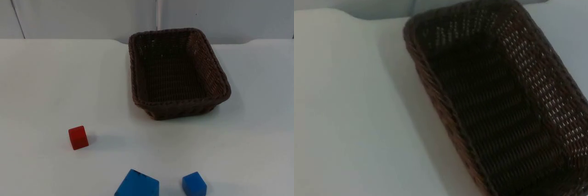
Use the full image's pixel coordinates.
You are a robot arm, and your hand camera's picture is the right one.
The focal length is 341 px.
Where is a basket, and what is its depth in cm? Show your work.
Location: (501, 108)
Opposite edges: (448, 135), (567, 70)
Apparent span = √((567 − 448)² + (135 − 70)²) = 136 px
True span ≈ 19.0 cm
Depth = focal length × true span / apparent span = 341 × 19.0 / 136 = 47.6 cm
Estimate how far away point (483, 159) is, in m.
0.449
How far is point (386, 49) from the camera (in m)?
0.494
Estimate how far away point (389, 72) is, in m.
0.480
